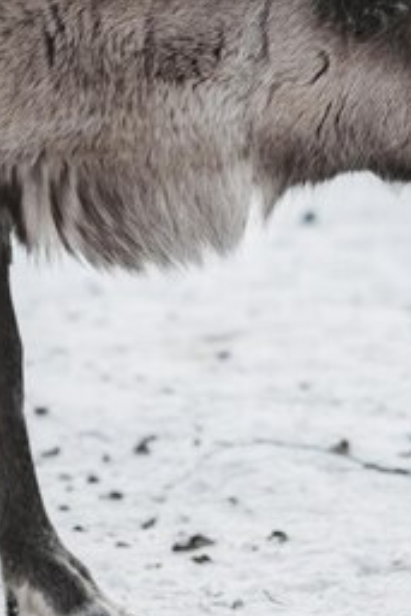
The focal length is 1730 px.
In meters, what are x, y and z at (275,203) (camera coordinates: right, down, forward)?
(0.15, -0.23, 3.76)

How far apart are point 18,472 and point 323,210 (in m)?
5.34

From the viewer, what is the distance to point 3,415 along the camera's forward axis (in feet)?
12.6

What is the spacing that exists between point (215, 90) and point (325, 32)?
0.26 metres

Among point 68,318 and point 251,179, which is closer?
point 251,179

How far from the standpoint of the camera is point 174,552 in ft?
13.6

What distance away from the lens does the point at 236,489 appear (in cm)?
453

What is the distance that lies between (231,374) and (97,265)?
210 centimetres

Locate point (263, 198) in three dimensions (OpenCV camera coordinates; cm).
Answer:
(12, -24, 374)

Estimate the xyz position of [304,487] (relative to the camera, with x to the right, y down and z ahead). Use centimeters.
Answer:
(25, 46, 453)

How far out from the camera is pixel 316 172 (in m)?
3.73

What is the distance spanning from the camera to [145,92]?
3526mm

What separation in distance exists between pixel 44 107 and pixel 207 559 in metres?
1.18

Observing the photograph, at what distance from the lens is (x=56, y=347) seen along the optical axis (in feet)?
20.4

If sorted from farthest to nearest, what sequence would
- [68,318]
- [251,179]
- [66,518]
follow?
[68,318] → [66,518] → [251,179]

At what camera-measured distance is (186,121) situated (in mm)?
3568

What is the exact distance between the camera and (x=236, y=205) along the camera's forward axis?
12.1 feet

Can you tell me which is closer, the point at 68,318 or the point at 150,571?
the point at 150,571

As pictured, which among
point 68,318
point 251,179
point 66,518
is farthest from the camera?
point 68,318

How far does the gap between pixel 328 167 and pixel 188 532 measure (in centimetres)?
104

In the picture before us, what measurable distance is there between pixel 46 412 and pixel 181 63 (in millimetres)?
2008

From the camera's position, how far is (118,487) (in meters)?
4.61

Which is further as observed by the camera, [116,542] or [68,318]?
[68,318]
